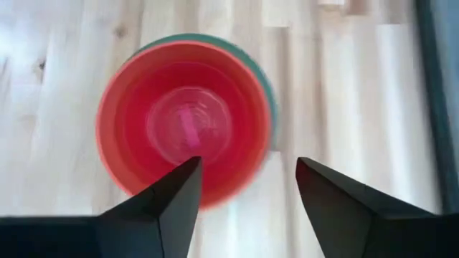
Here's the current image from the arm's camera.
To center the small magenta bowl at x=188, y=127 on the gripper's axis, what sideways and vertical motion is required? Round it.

0.06 m left and 0.03 m down

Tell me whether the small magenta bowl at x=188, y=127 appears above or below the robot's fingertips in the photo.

above

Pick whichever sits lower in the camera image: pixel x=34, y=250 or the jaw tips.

pixel x=34, y=250

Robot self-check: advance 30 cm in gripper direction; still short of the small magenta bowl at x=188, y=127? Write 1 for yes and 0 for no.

0

